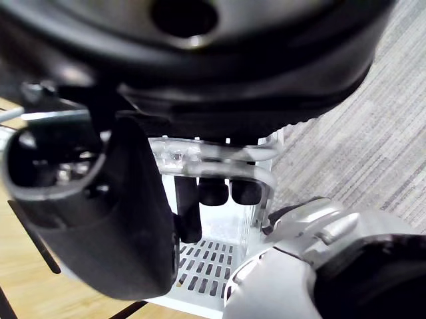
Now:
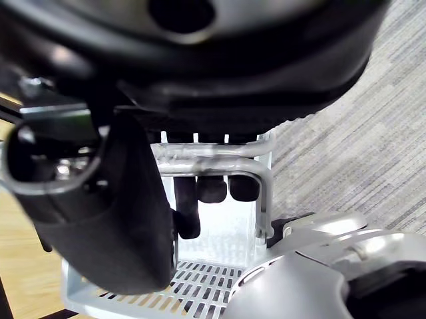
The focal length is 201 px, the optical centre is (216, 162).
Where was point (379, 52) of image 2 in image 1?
hidden
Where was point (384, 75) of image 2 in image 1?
hidden
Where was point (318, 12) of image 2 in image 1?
on the gripper
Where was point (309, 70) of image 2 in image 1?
on the gripper
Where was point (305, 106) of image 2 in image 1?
on the gripper
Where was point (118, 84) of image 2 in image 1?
on the gripper
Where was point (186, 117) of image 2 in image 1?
on the gripper
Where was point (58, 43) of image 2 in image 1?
on the gripper
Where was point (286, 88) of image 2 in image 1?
on the gripper
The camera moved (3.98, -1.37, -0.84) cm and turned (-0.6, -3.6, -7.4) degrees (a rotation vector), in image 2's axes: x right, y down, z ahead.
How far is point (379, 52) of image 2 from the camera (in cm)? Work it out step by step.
Same point in image 1: hidden, so can't triangulate
Depth by eye ≈ 61.4 cm
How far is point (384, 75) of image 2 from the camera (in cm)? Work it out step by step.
Same point in image 1: hidden, so can't triangulate
Depth by eye ≈ 60.0 cm
